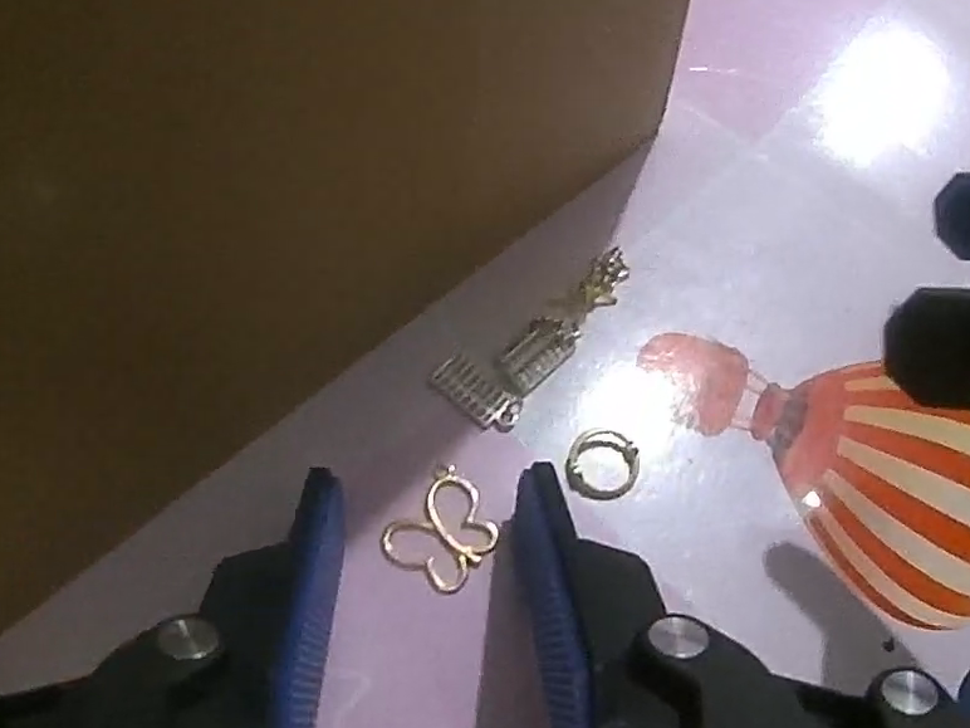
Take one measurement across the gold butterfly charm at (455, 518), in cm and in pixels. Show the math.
Physical span ≈ 1.7 cm
Endpoints: (413, 570), (478, 491)
Span in the image = sqrt((478 - 413)^2 + (570 - 491)^2) = 102 px
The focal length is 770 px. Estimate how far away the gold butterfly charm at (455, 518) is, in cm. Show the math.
Depth = focal length * physical span / span in the image = 770 * 1.7 / 102 = 12.8 cm
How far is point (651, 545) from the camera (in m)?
0.12
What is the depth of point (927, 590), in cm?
11.1
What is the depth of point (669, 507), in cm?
12.6
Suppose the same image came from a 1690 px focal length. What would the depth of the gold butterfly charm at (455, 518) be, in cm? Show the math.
Depth = focal length * physical span / span in the image = 1690 * 1.7 / 102 = 28.2 cm
